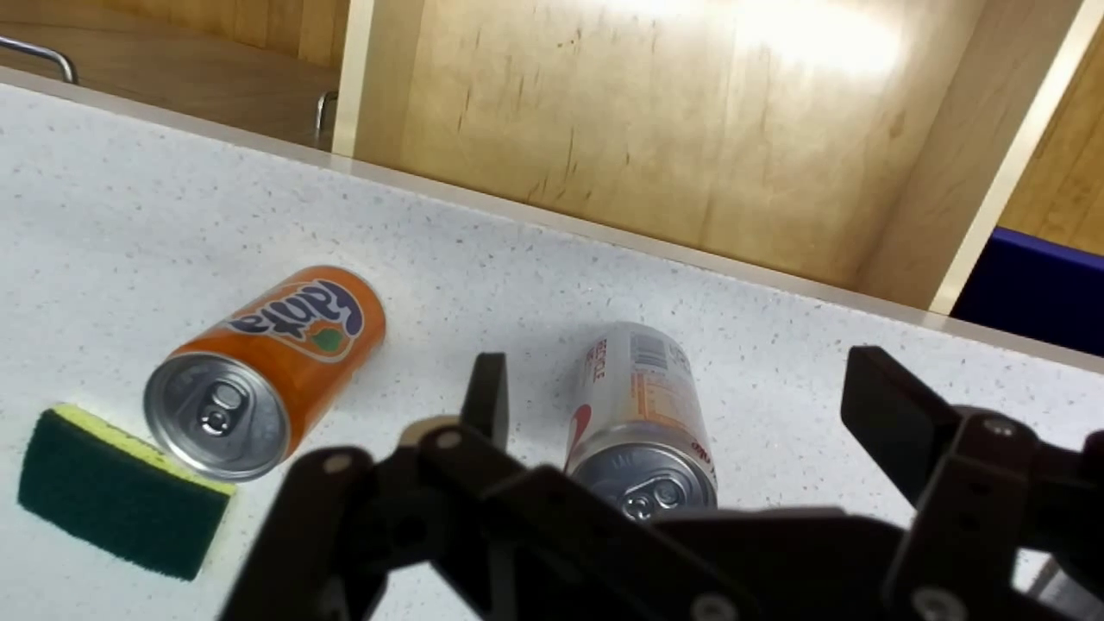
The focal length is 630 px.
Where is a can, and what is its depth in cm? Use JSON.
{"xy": [243, 389], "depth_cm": 22.3}
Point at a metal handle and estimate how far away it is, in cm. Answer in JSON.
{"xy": [13, 44], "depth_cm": 40.8}
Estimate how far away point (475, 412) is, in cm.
12.6
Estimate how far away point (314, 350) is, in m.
0.249
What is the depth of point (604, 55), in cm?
41.5
